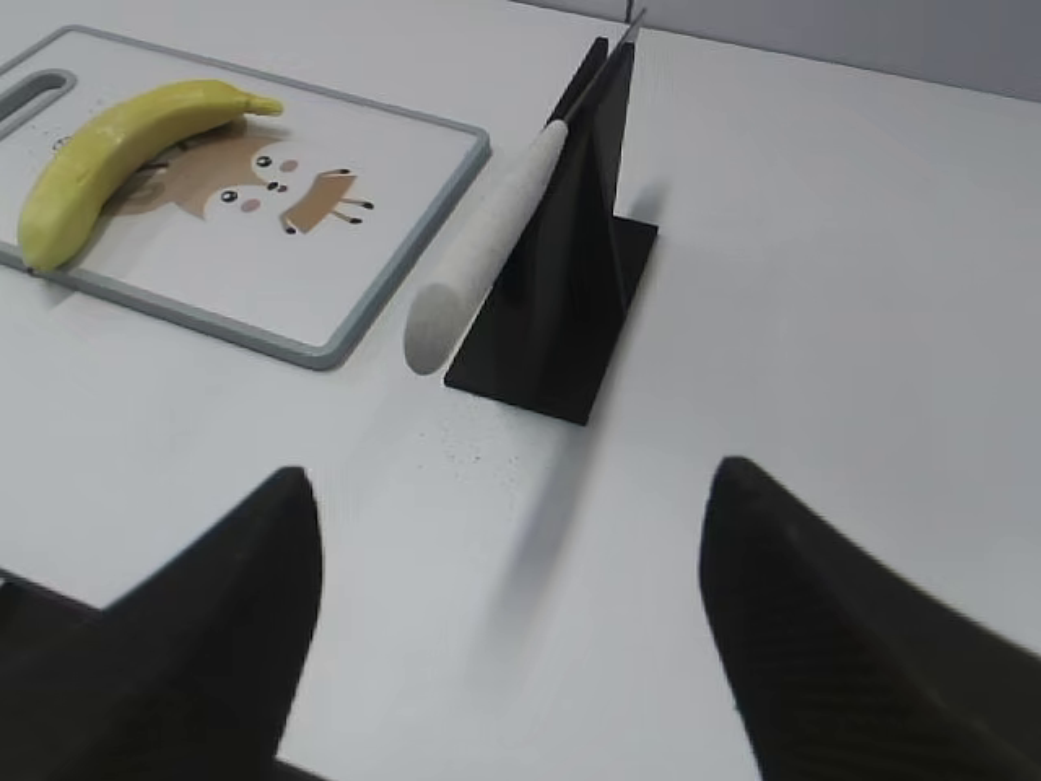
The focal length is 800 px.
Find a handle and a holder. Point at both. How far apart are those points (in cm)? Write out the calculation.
Handle: at (446, 305), depth: about 25.2 cm
Holder: at (537, 350), depth: about 39.1 cm
Offset in the image plane: about 3.4 cm
Depth offset = 39.1 - 25.2 = 13.9 cm
Straight-line distance = sqrt(offset in the image plane^2 + depth offset^2) = sqrt(3.4^2 + 13.9^2) = 14.3 cm
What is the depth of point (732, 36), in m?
0.643
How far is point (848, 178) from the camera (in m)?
0.531
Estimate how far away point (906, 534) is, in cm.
36.8
